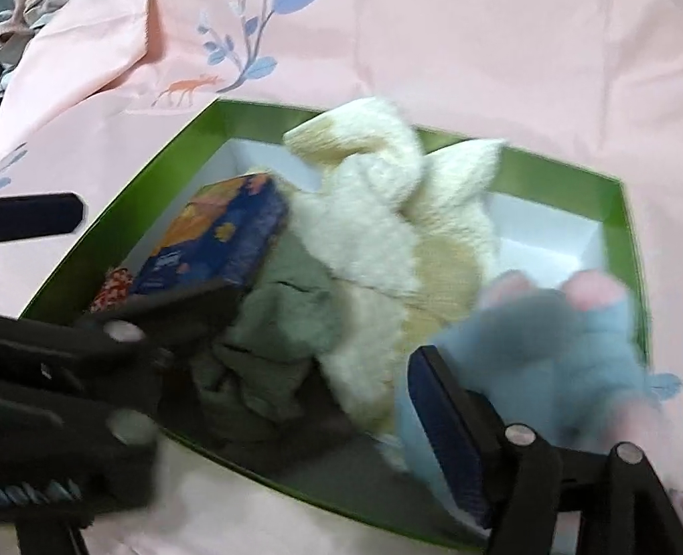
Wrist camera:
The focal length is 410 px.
Range to the spot at pixel (191,502)?
Answer: 6.8 in, roughly.
Can you tell how far the spot at pixel (262,391) is from the camera?
Answer: Roughly 6.3 in from the viewpoint.
Is it the spot at pixel (356,25) or the spot at pixel (254,430) that's farther from the camera?
Answer: The spot at pixel (356,25) is more distant.
Does the spot at pixel (446,150) appear closer to the camera than the spot at pixel (463,126) in this picture? True or false?
Answer: true
Measure the spot at pixel (254,430) to the spot at pixel (463,126), straight line.
Answer: Looks like 12.4 in.
Check whether the distance from the camera to the spot at pixel (634,177) exceeds 5.1 in. True or false?
Answer: true
Distance between the spot at pixel (356,25) and the spot at pixel (191,502) please
Answer: Best guess: 16.5 in.
